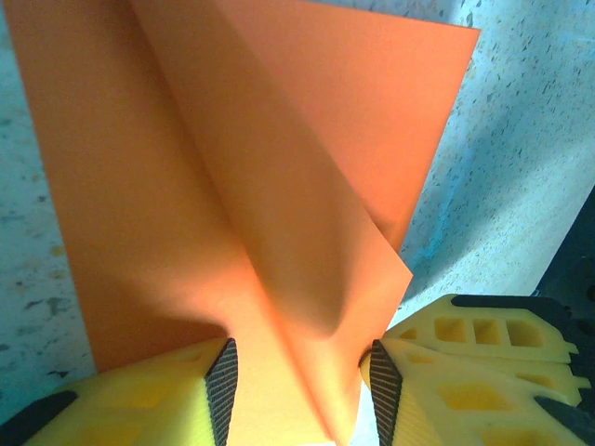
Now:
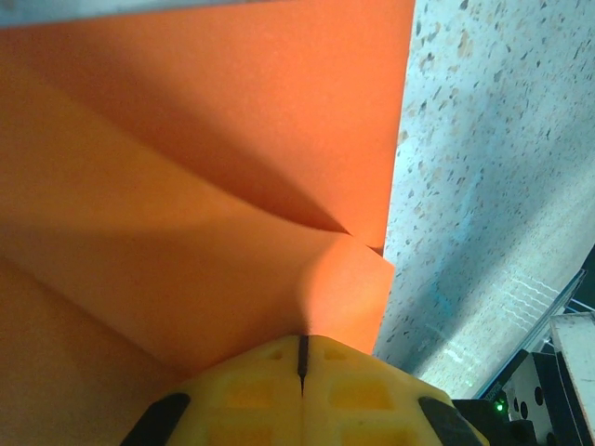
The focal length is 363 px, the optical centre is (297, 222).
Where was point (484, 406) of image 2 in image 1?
moved
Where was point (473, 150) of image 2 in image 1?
[467, 154]
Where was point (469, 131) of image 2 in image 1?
[465, 137]
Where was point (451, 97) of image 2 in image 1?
[457, 108]
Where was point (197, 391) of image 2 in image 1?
on the gripper
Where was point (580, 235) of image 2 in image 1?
[538, 253]
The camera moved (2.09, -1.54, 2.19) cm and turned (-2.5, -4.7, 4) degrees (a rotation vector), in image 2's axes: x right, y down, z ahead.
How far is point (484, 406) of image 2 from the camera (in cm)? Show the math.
Same point in image 1: it moved, so can't triangulate
Estimated depth ≈ 13.8 cm
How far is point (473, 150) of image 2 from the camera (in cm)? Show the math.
Same point in image 1: (467, 154)
Lens distortion: small
Corrected for the turn = (467, 154) rotated by (2.5, 4.7, -4) degrees = (501, 121)
Disparity in y = 121 − 150 = -29 px
Pixels from centre = 121 − 222 = -101 px
Depth = (focal length × move down − pixels from centre × move ahead) / disparity = (363 × (-1.54) − (-101) × 2.19) / (-29) = (-559.02 − (-221.19)) / (-29) = -337.83 / (-29) = 11.6 cm
